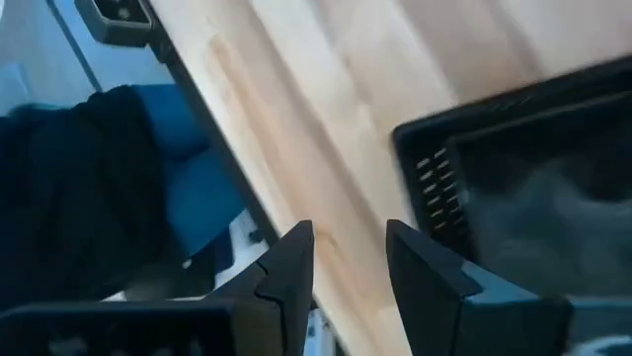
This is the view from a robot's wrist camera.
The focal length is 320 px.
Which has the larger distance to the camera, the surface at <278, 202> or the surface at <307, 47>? The surface at <278, 202>.
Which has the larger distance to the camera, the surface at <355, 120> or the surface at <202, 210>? The surface at <202, 210>.
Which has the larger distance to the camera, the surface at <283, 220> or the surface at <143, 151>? The surface at <143, 151>.
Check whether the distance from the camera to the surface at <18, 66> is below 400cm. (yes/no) Yes.
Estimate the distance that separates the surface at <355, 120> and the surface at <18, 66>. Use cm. 323.9cm.
